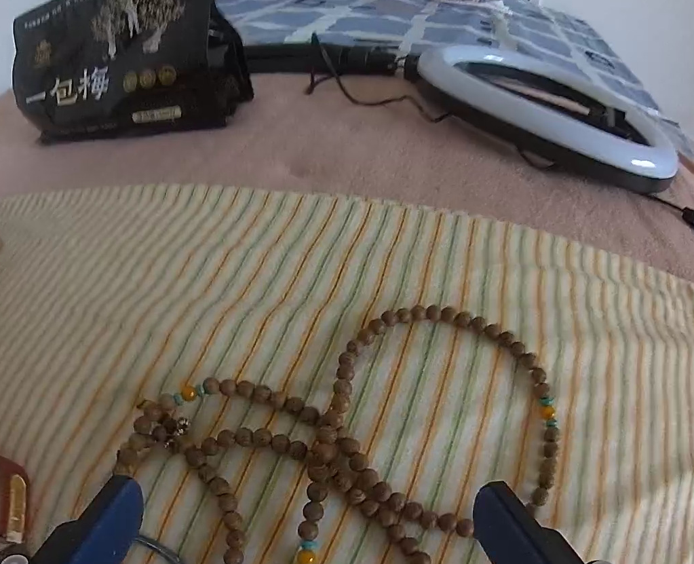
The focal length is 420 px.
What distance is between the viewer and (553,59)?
54.8cm

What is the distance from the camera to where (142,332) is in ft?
0.560

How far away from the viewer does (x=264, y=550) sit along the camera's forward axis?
4.48 inches

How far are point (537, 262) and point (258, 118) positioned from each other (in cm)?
23.4

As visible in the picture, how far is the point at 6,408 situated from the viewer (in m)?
0.143

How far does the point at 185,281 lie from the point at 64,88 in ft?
0.910

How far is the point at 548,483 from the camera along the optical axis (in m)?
0.126

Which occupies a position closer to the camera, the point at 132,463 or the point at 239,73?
the point at 132,463

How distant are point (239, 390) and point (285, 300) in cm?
4.7

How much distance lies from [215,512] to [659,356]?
211 mm

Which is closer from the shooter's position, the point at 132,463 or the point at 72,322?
the point at 132,463

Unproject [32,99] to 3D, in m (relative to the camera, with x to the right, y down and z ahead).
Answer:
(-0.293, -0.199, 0.297)

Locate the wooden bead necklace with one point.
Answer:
(325, 451)

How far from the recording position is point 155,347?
0.165 metres

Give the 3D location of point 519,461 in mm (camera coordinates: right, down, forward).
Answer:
(65, 63, 134)

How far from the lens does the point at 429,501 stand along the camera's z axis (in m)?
0.126

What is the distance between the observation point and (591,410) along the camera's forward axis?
0.481 ft

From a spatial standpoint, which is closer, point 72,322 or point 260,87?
point 72,322
